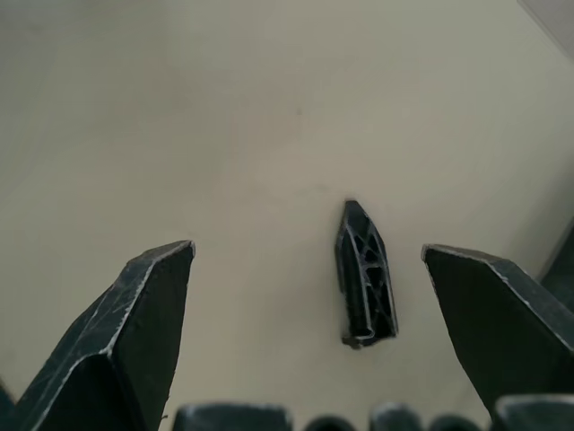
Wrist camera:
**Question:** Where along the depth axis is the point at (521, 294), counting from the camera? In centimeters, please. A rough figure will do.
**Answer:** 7

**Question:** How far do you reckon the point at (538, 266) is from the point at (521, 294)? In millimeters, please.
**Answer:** 166

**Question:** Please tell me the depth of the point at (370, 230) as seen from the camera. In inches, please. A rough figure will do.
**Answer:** 7

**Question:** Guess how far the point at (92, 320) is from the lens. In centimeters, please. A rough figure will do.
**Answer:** 6

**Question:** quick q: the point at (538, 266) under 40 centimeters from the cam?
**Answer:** Yep

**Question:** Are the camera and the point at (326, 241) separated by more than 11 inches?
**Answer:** Nope

